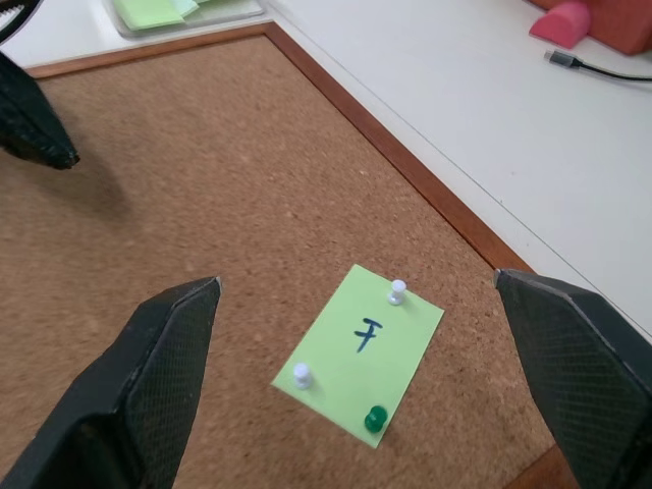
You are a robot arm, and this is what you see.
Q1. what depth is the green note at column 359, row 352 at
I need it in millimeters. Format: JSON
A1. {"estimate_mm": 183}

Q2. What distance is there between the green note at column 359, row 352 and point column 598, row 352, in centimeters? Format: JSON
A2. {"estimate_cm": 12.6}

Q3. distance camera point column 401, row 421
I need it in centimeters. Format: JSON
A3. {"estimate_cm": 16.7}

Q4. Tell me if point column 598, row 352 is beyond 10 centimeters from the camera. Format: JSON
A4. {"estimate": false}

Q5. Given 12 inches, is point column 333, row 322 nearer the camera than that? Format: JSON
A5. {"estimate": true}

